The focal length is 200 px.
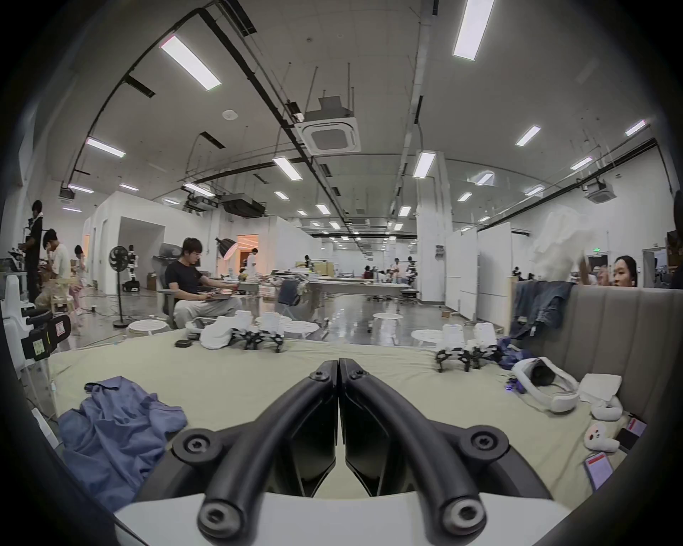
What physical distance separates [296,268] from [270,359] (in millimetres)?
2523

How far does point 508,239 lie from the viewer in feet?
8.236

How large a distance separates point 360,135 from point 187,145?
5.832 metres

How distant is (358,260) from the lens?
771.6cm

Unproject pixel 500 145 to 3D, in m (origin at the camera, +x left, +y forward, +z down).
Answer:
(-4.965, 4.181, -4.001)

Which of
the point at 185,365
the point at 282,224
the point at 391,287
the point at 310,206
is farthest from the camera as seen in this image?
the point at 310,206

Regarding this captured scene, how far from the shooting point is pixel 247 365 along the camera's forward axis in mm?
706

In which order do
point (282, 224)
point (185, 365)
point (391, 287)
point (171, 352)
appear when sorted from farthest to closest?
point (282, 224), point (391, 287), point (171, 352), point (185, 365)

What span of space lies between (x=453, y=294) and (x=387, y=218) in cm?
441.4

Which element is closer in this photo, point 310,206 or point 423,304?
point 423,304

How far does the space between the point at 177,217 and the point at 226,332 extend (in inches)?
297.20

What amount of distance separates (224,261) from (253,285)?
17.691ft

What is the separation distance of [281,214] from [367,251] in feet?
12.523

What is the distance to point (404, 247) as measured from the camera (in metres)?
7.261

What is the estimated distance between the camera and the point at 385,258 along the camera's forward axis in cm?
728.3

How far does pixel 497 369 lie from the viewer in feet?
2.009

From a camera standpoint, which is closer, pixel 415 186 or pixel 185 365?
pixel 185 365

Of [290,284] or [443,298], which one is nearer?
[290,284]

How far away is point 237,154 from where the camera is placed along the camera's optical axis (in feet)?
18.687

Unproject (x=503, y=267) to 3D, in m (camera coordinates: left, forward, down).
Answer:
(-2.679, 2.649, -0.093)

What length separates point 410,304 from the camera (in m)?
5.776

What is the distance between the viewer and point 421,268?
5.776m

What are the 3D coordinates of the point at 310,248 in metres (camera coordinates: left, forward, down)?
(1.280, 7.991, -1.009)
